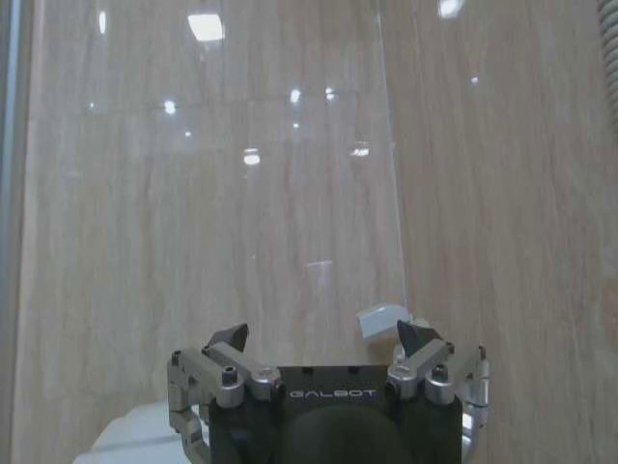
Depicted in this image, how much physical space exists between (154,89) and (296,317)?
2.096ft

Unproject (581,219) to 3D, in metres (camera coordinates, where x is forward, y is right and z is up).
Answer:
(0.265, 0.230, 0.010)

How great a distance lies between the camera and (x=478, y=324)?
44.5cm

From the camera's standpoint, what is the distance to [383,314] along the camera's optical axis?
0.70 m

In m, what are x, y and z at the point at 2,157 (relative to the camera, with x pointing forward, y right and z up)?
(0.803, -0.799, 0.151)

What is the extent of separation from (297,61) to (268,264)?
45.4cm

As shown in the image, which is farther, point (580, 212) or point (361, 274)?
point (361, 274)

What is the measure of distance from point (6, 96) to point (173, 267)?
0.55m

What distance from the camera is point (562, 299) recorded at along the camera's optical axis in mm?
288

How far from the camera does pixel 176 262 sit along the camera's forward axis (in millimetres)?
848

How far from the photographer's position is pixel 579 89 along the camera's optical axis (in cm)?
26.2

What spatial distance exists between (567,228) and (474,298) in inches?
7.53

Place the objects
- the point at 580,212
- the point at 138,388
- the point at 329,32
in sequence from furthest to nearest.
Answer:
the point at 329,32, the point at 138,388, the point at 580,212

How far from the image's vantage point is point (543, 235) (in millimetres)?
311

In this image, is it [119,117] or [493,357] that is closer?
[493,357]

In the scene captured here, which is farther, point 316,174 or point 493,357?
point 316,174

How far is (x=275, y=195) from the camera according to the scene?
0.88 m

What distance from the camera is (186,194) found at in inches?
34.31

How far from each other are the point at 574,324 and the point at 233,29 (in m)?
0.96

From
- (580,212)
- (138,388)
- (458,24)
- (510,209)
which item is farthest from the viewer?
(138,388)

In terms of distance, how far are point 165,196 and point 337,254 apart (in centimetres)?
49.2

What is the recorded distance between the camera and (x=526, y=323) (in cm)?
33.9

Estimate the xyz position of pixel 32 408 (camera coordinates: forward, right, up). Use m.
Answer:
(0.790, -0.713, -0.330)
